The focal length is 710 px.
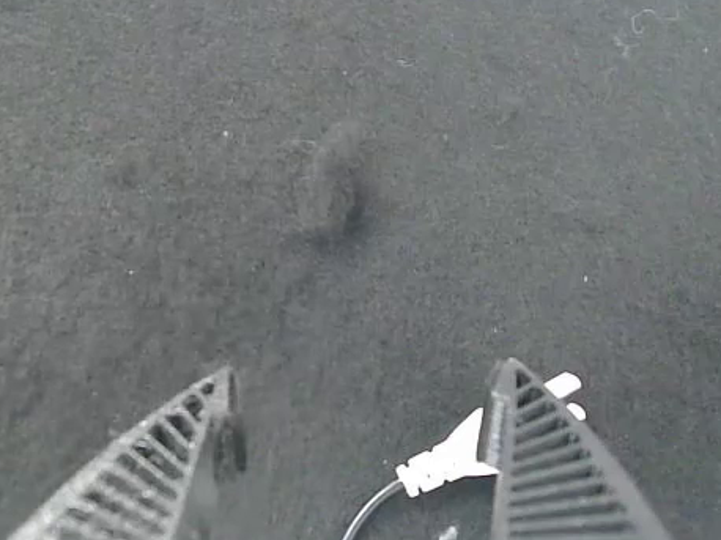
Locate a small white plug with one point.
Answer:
(454,466)

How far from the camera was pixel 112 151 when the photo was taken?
22.7cm

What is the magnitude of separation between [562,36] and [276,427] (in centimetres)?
17.1

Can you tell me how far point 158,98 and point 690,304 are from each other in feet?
0.590

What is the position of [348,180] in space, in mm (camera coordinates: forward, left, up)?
(231, 4, 29)

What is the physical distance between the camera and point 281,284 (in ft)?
0.700

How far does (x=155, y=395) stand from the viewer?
0.195 metres

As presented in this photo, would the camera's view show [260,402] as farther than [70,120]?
No

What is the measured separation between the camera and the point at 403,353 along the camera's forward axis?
0.682 feet

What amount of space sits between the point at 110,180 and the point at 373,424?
112 mm

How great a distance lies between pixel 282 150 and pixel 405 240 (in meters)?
0.050

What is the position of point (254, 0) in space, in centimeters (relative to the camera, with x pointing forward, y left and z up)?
(25.9, 3.8, 9.6)

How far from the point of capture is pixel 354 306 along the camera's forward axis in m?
0.213

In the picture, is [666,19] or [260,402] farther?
[666,19]

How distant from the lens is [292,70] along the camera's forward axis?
0.247 meters

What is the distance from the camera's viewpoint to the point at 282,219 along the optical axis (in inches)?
8.76

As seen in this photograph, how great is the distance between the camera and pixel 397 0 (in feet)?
0.866

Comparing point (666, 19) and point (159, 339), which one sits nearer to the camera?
point (159, 339)
